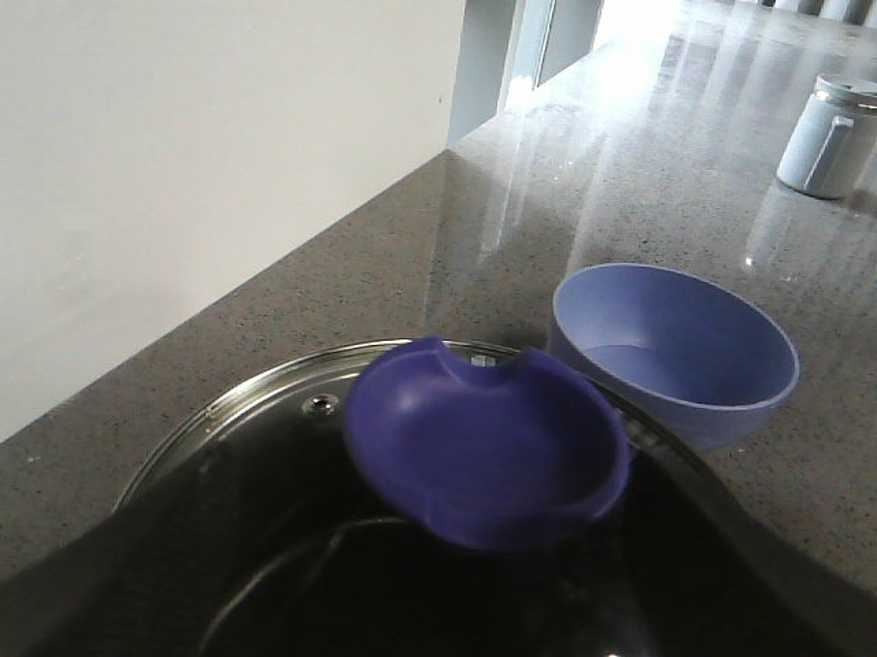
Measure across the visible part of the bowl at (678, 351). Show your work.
True span ≈ 15.5 cm
Edge pixels: (571, 275), (773, 410)
Span in the image = sqrt((773 - 571)^2 + (410 - 275)^2) = 243 px
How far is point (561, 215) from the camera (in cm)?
69.4
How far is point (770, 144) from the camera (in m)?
0.978
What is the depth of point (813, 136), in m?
0.800
